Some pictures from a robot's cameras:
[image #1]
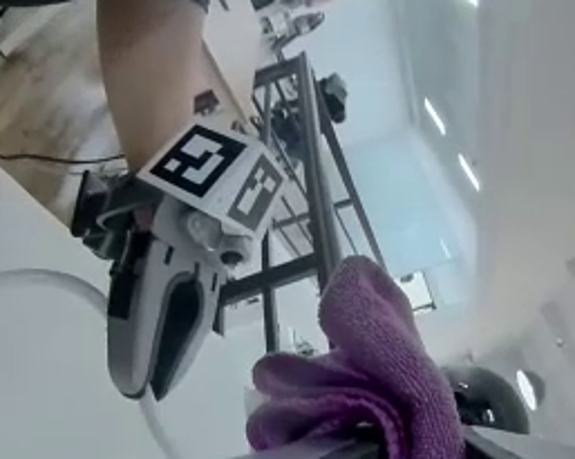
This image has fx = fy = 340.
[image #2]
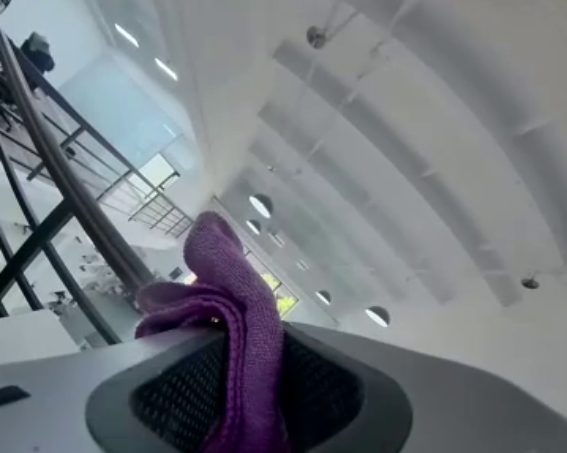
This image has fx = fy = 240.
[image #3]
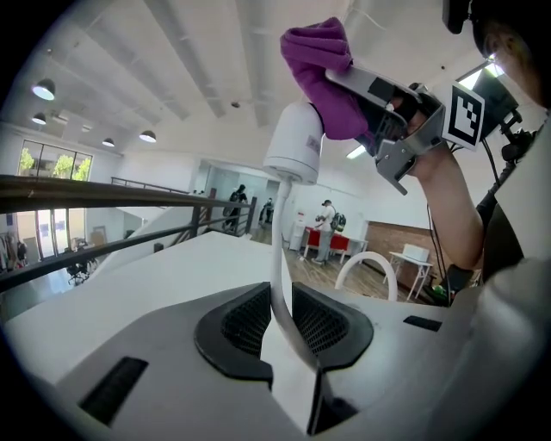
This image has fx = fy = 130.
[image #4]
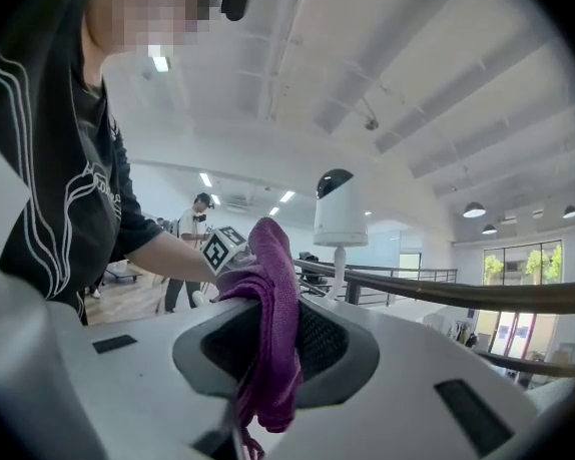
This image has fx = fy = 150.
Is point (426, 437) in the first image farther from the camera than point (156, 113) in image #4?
no

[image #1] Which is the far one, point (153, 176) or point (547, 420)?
point (547, 420)

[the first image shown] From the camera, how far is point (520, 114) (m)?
2.41 metres

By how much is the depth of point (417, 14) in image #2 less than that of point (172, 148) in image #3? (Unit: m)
2.27 metres

